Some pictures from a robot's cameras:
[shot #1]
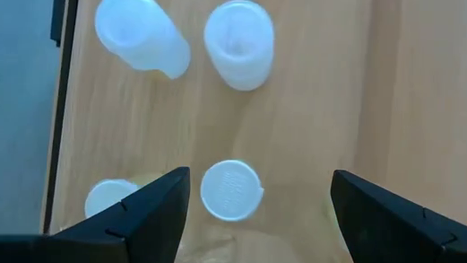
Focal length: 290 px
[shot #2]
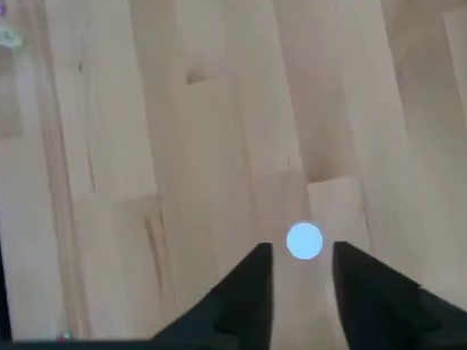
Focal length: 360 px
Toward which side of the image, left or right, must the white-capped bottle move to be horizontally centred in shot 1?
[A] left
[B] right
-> [B] right
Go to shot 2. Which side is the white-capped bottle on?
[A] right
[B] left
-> [A] right
